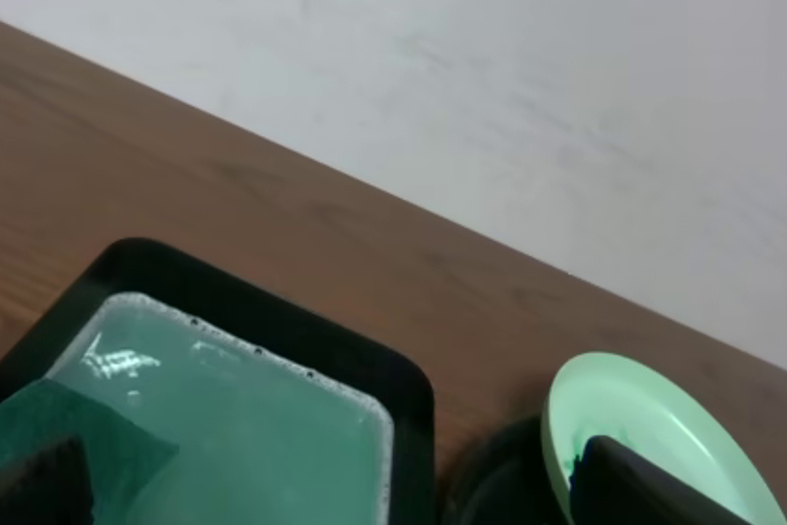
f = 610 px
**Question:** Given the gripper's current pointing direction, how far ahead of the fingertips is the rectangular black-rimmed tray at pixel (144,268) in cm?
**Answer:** 21.0 cm

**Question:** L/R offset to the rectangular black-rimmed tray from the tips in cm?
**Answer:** left by 9.9 cm

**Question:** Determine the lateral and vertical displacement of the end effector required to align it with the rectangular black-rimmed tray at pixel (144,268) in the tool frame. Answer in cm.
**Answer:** left by 9.9 cm and down by 7.5 cm

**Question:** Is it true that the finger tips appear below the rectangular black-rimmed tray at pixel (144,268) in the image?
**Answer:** yes

